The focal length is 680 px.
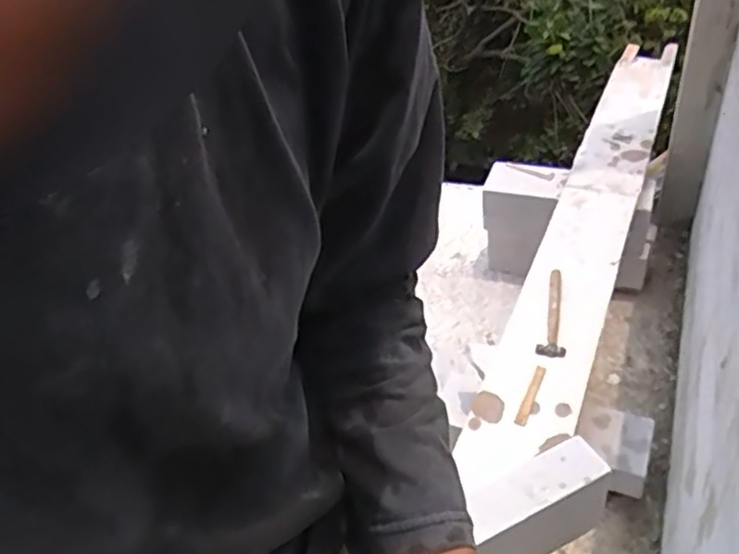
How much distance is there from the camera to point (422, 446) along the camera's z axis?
380 millimetres

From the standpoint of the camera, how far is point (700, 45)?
90.35 inches

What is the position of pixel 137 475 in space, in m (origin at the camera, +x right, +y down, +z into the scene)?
(-0.087, 0.075, 0.256)

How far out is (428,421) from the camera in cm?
39.4

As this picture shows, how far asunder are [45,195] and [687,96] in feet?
8.684

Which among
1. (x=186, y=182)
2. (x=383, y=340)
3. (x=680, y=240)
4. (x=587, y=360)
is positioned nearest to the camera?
(x=186, y=182)

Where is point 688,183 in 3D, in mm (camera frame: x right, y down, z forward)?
(1172, -342, 2501)

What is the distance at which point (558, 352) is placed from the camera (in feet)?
5.771

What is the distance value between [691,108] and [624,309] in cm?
75.4

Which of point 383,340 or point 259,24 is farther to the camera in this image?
point 383,340

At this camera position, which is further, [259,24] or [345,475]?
[345,475]

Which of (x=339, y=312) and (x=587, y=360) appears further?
(x=587, y=360)

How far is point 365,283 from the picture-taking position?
404 millimetres

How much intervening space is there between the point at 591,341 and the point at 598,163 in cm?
78.2

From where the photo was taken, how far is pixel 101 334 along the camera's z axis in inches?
8.09

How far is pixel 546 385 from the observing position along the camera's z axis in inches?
66.60

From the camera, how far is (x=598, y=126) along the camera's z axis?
2440mm

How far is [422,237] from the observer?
1.343 feet

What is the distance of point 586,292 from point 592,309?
60 mm

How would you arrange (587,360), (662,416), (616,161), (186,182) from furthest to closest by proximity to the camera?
(616,161) > (662,416) > (587,360) > (186,182)

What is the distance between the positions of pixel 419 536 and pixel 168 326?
0.198m

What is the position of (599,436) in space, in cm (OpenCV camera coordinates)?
(60.9, 42.3, 180.2)

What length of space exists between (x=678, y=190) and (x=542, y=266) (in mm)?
908
